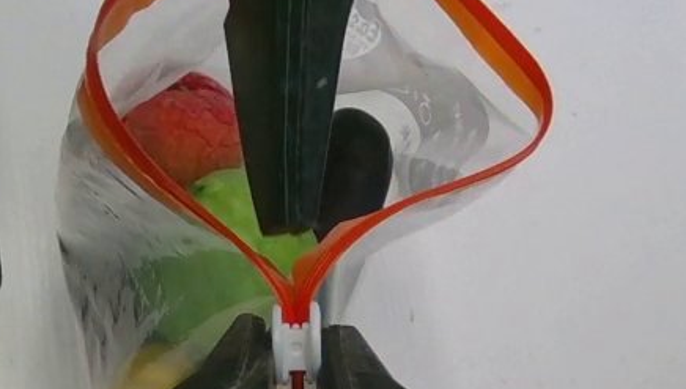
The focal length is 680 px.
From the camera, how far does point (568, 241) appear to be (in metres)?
0.494

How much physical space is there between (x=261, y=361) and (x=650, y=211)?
1.592 ft

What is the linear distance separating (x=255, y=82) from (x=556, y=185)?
0.426 m

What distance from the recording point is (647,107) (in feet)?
1.863

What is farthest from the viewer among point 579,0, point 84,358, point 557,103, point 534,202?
point 579,0

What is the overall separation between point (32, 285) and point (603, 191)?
1.321ft

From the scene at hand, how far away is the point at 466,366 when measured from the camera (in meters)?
0.433

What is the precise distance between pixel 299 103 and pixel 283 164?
0.011m

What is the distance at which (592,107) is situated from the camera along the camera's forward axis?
549mm

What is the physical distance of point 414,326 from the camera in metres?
0.431

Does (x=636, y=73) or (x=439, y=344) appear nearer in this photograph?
(x=439, y=344)

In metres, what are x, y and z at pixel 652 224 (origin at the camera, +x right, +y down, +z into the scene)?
(0.234, 0.024, 0.525)

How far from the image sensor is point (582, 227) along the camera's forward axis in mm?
503

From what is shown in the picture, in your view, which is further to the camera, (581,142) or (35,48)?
(581,142)

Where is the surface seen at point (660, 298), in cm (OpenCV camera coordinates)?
(23.2, 7.7, 50.2)

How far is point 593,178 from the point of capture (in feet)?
1.713

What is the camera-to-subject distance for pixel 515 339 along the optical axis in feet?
1.481

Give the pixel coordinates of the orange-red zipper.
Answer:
(466, 24)
